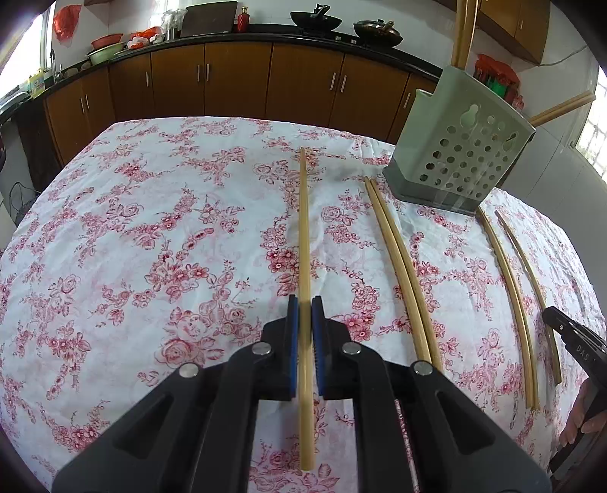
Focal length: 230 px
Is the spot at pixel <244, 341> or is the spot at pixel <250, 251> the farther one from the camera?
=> the spot at pixel <250, 251>
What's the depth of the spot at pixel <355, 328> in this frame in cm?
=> 12.6 cm
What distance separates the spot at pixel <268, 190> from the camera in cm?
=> 18.7 cm
